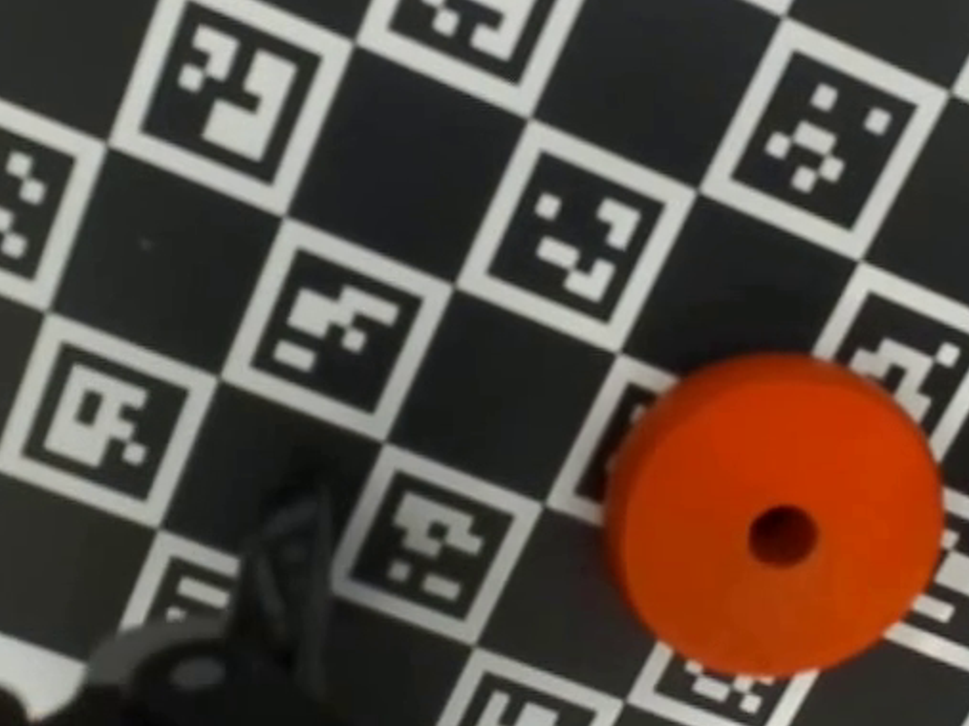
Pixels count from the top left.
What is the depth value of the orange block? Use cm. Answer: Maybe 15.0 cm.
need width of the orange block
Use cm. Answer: I'd estimate 3.6 cm.
